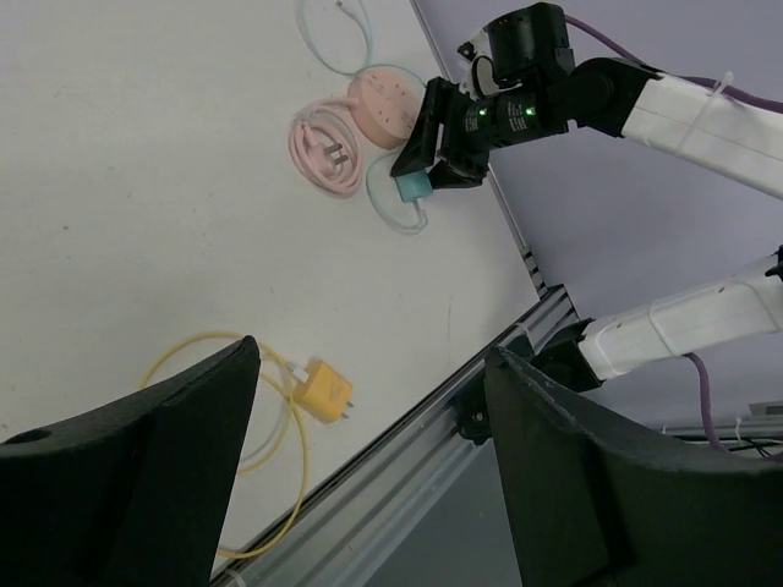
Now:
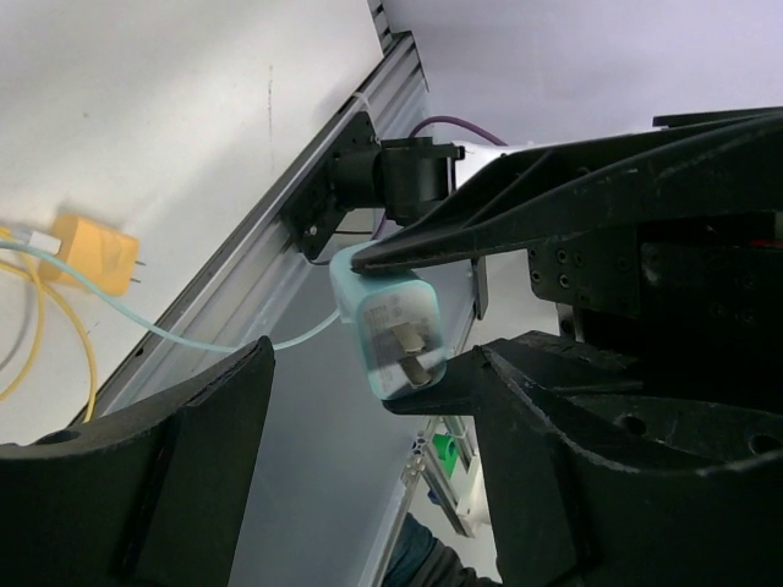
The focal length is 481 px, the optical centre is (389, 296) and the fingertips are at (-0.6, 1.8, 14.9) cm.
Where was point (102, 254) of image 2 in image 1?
[330, 388]
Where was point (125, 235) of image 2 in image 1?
[346, 380]
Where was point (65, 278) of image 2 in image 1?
[305, 400]
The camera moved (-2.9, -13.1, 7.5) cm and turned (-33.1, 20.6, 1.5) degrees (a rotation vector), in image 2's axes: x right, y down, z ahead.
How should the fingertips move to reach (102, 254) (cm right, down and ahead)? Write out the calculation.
Same point in image 1: (330, 388)
Lens distortion: small
With the camera's turn undone = (330, 388) rotated by (33.1, -20.6, -1.5) degrees = (121, 93)
Parallax in y = 93 - 254 = -161 px
Pixels from centre = 93 - 296 = -203 px
Depth = (focal length * move down - pixels from centre * move ahead) / parallax = (481 * (-13.1) - (-203) * 7.5) / (-161) = (-6301.1 - (-1522.5)) / (-161) = -4778.6 / (-161) = 29.7 cm
Right of the camera ~ -18.0 cm
Down from the camera ~ -2.6 cm
From the fingertips = (right, down, depth) - fingertips = (-18.0, -2.6, 29.7) - (-0.6, 1.8, 14.9) = (-17.4, -4.4, 14.8) cm
Between the fingers? no
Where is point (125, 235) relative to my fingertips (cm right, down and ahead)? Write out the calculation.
Same point in image 1: (346, 380)
Lens distortion: small
With the camera's turn undone = (346, 380) rotated by (33.1, -20.6, -1.5) degrees = (140, 84)
Parallax in y = 84 - 235 = -151 px
Pixels from centre = 84 - 296 = -212 px
Depth = (focal length * move down - pixels from centre * move ahead) / parallax = (481 * (-13.1) - (-212) * 7.5) / (-151) = (-6301.1 - (-1590)) / (-151) = -4711.1 / (-151) = 31.2 cm
Right of the camera ~ -17.4 cm
Down from the camera ~ -4.0 cm
From the fingertips = (right, down, depth) - fingertips = (-17.4, -4.0, 31.2) - (-0.6, 1.8, 14.9) = (-16.8, -5.8, 16.3) cm
Between the fingers? no
